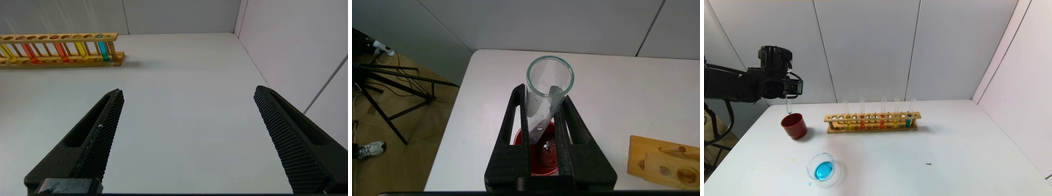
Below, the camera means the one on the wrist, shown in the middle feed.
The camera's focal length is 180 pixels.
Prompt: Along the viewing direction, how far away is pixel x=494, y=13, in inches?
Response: 12.8in from the camera.

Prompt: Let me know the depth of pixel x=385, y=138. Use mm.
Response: It's roughly 1529mm from the lens.

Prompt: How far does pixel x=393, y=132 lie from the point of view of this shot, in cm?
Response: Looks like 152.7cm.

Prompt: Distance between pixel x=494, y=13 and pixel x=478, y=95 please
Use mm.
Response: Best guess: 195mm.

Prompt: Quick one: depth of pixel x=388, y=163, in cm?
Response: That's 142.9cm.

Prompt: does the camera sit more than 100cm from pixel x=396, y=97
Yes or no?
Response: yes

